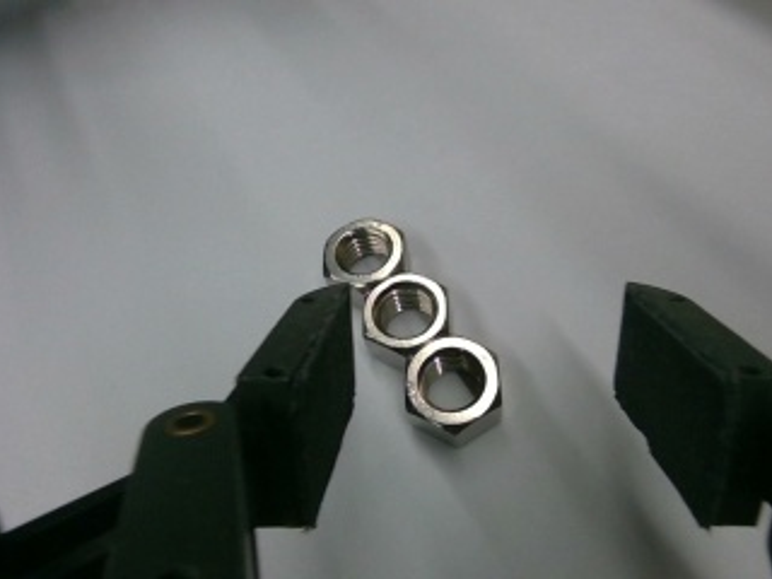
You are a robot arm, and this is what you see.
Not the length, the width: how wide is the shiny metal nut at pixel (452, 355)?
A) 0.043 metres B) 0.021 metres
B)

